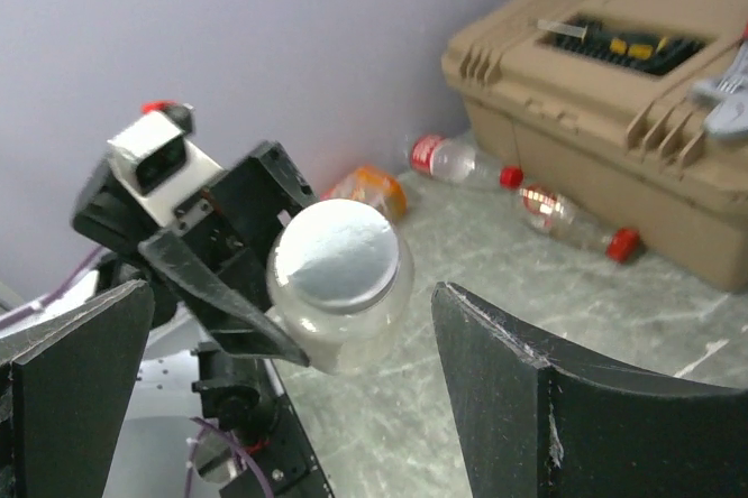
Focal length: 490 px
Question: Is the bottle at <449, 159> narrow enough to fit between fingers that open to 4 cm?
(A) Yes (B) No
Answer: (B) No

Question: Taking the tan toolbox at <581, 118> as the reference, is the bottle at <449, 159> closer or farther from the camera's point of view?
(A) closer (B) farther
Answer: (B) farther

Question: in the frame, does the red cap at <625, 243> sit left or right of the bottle at <449, 159>?
(A) right (B) left
Answer: (A) right

Question: Which direction, right or left, gets the tan toolbox at <581, 118> over to the bottle at <449, 159>?
(A) left (B) right
Answer: (A) left

Question: Down or up in the picture: which way must the bottle at <449, 159> go to end up at the red cap at <625, 243>?
(A) up (B) down
Answer: (B) down

Question: Hey, in this wrist-cam shot, is the red cap at <625, 243> down or up from the tan toolbox at <581, 118>?
(A) down (B) up
Answer: (A) down

